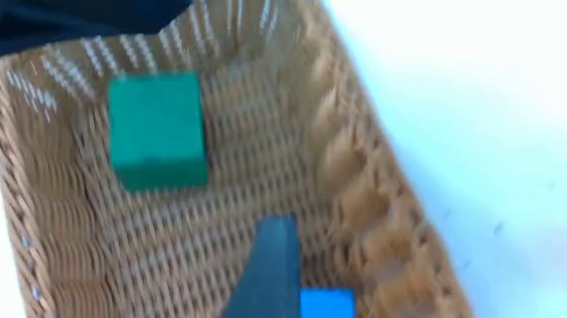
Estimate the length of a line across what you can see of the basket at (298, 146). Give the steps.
Real span ~ 19.5 cm
Endpoints: (5, 208), (382, 135)
Apparent span = sqrt((382 - 5)**2 + (208 - 135)**2) = 384 px
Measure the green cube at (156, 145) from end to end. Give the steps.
Real span ~ 6.6 cm
Endpoints: (151, 76), (160, 187)
Apparent span = sqrt((160 - 151)**2 + (187 - 76)**2) = 111 px
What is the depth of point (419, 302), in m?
0.304
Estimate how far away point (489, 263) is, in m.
0.358
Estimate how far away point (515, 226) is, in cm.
36.7
